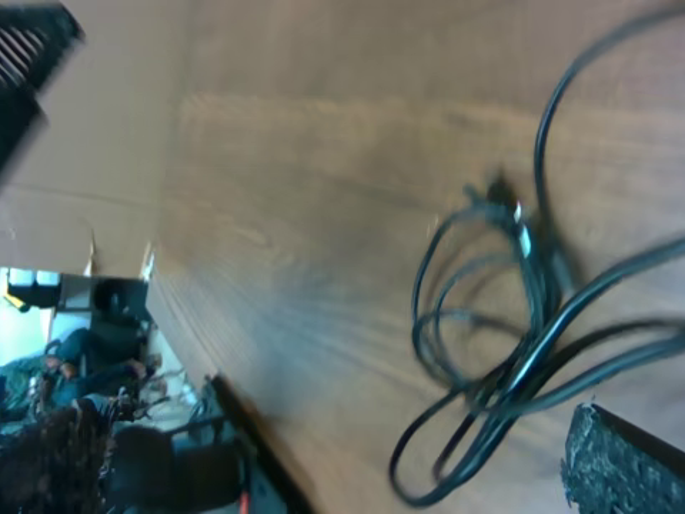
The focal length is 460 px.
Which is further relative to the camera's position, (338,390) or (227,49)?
(227,49)

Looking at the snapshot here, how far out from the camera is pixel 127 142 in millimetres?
851

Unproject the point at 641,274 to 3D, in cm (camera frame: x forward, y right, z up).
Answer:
(22.6, 14.7, -0.9)

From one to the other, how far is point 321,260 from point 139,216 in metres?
0.593

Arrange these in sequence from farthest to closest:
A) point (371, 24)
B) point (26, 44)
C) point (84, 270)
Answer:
point (84, 270) → point (371, 24) → point (26, 44)

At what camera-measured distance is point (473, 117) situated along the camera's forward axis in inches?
12.54

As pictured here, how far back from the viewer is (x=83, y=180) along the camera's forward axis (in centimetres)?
82.8

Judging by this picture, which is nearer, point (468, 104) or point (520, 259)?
point (520, 259)

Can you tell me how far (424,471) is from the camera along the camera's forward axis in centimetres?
32.2

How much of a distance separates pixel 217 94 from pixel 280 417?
50.0 centimetres

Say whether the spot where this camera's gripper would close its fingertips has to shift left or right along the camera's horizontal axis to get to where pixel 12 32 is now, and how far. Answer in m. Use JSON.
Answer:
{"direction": "left", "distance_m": 0.153}

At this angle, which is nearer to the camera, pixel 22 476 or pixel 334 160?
pixel 22 476

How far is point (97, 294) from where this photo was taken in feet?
10.969

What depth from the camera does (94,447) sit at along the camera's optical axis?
8.7cm

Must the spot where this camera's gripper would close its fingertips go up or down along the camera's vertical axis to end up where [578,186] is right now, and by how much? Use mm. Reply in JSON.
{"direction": "up", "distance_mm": 74}

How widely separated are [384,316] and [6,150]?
275 mm

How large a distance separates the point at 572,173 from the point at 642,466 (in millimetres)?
219

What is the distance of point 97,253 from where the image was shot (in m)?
0.875

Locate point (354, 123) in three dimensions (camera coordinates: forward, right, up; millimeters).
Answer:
(428, 11, 124)

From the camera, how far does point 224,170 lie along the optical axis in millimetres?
667

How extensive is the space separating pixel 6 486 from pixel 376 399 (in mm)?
323

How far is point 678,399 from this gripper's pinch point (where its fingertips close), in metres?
0.193

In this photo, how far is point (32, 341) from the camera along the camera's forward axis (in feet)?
10.429

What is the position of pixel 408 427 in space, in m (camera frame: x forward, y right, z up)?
(0.338, 0.049, -0.125)

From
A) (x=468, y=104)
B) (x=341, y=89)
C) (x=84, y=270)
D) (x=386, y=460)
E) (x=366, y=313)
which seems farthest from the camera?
(x=84, y=270)

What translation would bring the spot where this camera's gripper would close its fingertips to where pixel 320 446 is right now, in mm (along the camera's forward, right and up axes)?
(326, -20, -137)

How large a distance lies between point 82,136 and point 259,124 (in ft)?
1.359
